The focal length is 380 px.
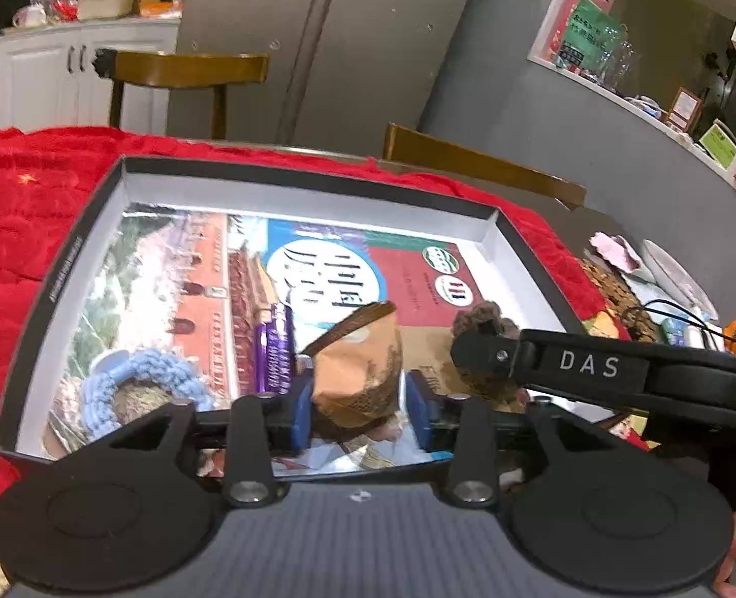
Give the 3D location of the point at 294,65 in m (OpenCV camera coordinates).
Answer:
(-0.238, -0.761, 1.059)

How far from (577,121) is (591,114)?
49 mm

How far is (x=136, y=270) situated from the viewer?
0.198 meters

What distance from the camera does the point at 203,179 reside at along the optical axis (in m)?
0.250

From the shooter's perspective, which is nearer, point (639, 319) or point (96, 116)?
point (639, 319)

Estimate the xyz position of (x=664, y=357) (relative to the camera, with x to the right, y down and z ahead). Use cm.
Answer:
(9.2, 1.9, 9.0)

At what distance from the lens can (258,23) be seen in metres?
0.915

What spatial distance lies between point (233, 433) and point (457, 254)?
0.265 metres

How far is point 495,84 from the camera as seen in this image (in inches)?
42.62

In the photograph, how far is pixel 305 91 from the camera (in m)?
1.139

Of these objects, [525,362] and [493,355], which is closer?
[525,362]

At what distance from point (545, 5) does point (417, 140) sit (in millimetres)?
864

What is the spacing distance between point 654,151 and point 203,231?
92.0 centimetres

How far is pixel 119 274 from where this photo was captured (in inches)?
7.52

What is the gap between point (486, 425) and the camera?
8.5 centimetres

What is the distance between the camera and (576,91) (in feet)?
2.670

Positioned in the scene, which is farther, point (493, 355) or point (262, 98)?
point (262, 98)

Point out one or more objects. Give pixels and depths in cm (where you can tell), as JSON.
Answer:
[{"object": "blue crocheted ring", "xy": [146, 383]}, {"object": "orange-brown snack packet", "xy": [357, 366], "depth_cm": 14.2}, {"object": "purple battery", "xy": [274, 349], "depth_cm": 18.7}, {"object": "shallow black-rimmed box", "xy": [90, 235], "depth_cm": 18.1}]
